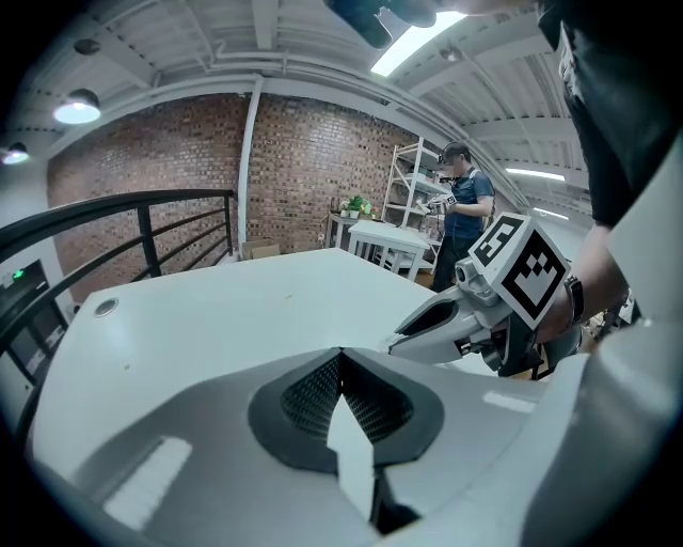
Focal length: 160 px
the surface at (431,268) z distance from camera (feet) = 9.3
the surface at (240,315) z distance from camera (feet) = 0.8
which farther the surface at (302,215) vs the surface at (266,298) = surface at (302,215)
the surface at (220,171) distance to camera (feet) = 5.5
lens-to-surface at (278,188) distance (feet) = 6.7
the surface at (282,229) depth value (feet) = 7.6
